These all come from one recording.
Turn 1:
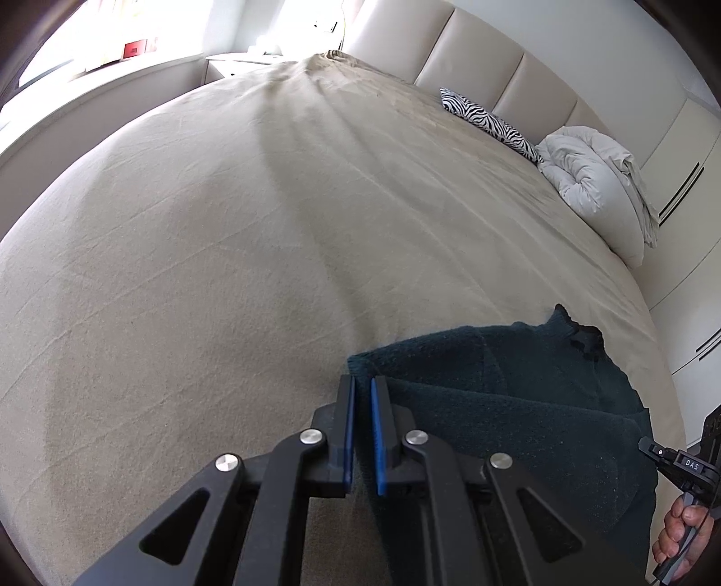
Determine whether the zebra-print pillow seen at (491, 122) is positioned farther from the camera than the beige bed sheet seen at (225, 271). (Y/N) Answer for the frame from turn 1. Y.
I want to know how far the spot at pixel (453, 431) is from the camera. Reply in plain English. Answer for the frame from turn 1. I'd say 109 millimeters.
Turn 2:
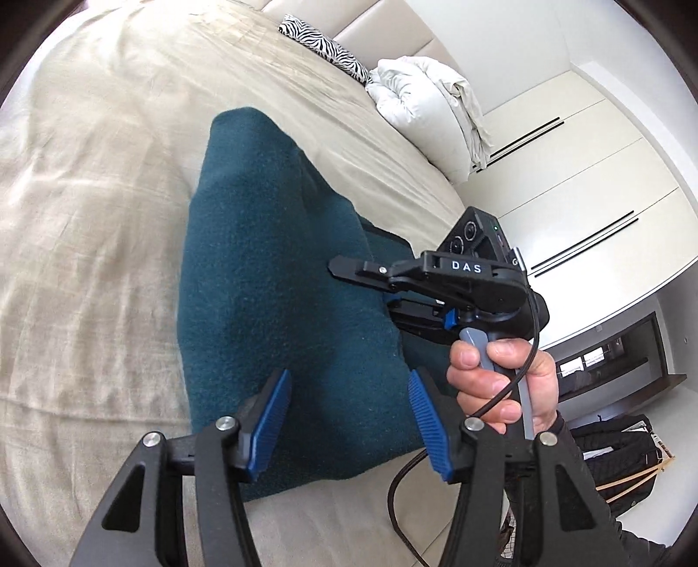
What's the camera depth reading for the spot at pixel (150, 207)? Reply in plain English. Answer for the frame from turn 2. Around 133 millimeters.
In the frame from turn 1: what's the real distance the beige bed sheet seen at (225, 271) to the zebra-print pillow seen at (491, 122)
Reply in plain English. roughly 1327 millimeters
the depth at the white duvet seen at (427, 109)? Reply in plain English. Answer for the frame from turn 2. It's 807 millimeters away.
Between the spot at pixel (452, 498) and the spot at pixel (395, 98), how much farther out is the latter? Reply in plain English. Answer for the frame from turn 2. Around 644 millimeters deeper.
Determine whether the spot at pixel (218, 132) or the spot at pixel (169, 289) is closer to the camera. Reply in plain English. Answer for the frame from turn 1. The nearer one is the spot at pixel (169, 289).
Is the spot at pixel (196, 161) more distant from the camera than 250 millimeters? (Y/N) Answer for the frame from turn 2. N.
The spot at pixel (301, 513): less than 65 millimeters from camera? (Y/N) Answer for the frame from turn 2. N.
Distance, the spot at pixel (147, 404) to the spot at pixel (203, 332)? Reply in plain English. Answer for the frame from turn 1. Around 39 millimeters.
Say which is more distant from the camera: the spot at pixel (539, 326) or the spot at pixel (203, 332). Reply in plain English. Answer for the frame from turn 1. The spot at pixel (539, 326) is more distant.
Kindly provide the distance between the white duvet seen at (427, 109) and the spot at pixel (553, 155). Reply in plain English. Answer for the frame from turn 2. Around 1312 millimeters, point to point.
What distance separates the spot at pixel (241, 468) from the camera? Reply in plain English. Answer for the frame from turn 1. 59 millimeters from the camera.
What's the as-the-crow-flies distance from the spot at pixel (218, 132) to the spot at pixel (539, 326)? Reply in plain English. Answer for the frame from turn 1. 320 millimeters
